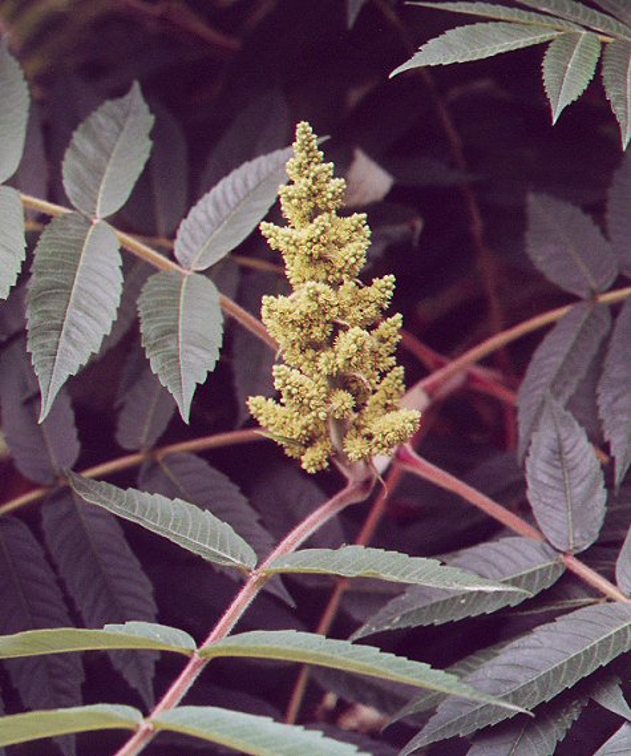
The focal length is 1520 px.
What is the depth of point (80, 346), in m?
0.566
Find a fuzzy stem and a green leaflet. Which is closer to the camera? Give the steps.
Fuzzy stem: pixel (243, 603), depth ≈ 52.5 cm
Green leaflet: pixel (340, 659), depth ≈ 46.4 cm
Comparison: 46.4 < 52.5
Closer: green leaflet
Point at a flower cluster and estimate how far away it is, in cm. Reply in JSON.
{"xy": [328, 327], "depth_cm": 54.5}
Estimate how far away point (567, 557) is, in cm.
58.2
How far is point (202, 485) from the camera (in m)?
0.656
